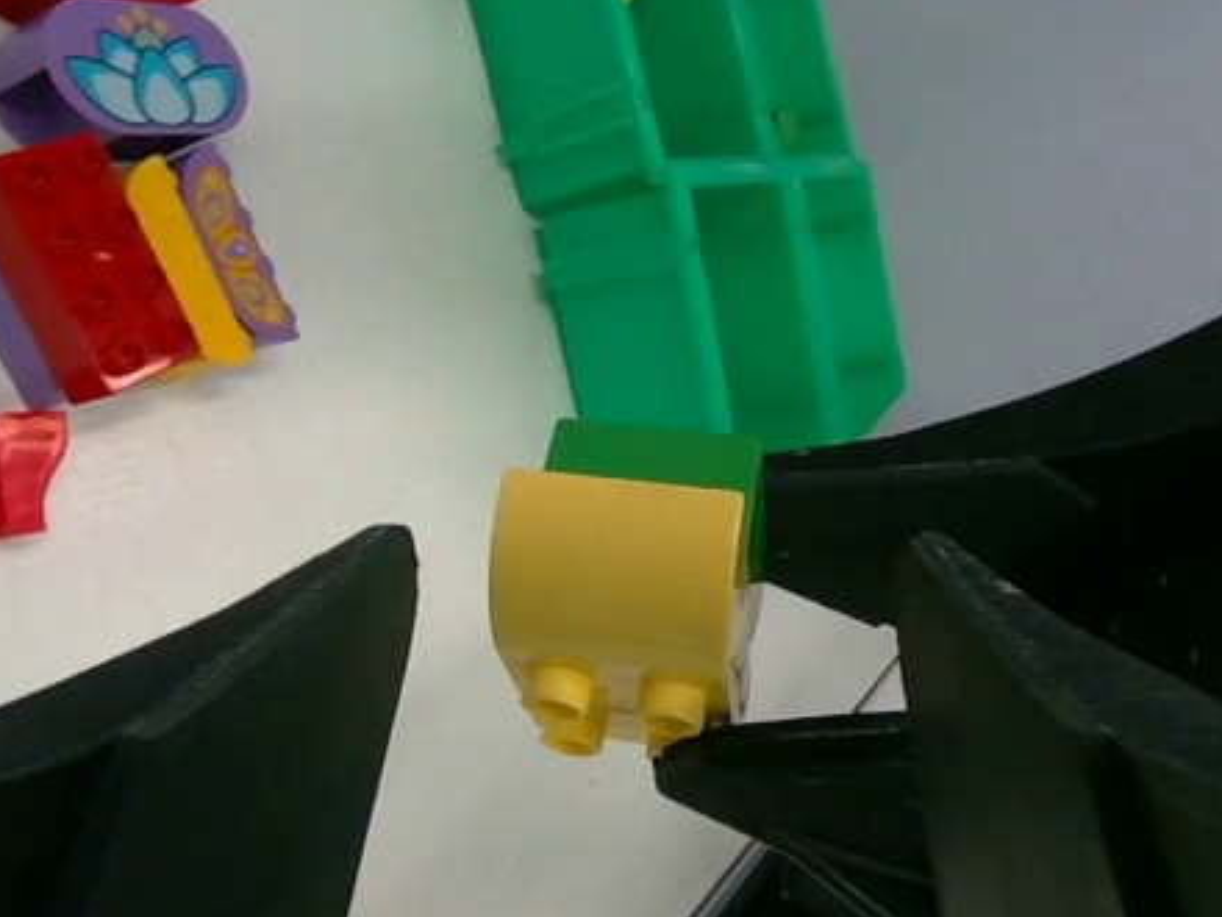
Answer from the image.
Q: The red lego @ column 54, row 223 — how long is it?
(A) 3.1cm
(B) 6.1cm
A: (B) 6.1cm
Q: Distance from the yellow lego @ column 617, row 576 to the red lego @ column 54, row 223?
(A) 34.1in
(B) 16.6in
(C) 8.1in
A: (C) 8.1in
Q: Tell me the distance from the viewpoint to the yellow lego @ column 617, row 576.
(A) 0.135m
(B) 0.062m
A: (A) 0.135m
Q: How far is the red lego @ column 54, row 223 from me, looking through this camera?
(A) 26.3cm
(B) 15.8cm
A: (A) 26.3cm
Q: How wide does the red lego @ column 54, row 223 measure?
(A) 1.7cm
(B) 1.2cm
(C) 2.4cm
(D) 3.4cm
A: (D) 3.4cm
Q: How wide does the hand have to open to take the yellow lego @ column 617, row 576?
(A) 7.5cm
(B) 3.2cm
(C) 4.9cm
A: (B) 3.2cm
